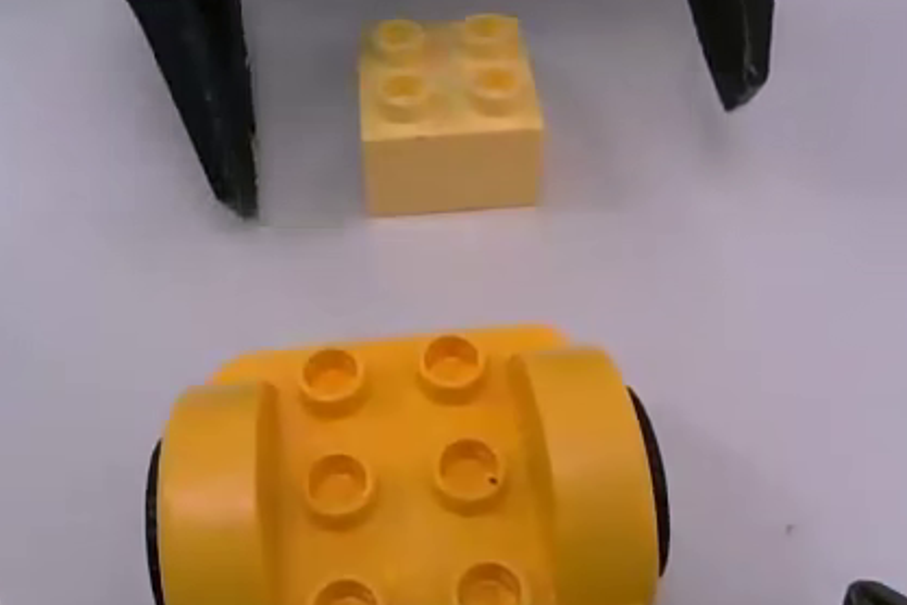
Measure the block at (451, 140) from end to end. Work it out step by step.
Physical size: about 3.7 cm
Edges: (446, 24), (455, 208)
Size in pixels = sqrt((455 - 446)^2 + (208 - 24)^2) = 184 px
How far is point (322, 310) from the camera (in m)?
0.149
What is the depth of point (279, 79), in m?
0.189
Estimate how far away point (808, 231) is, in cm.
15.5
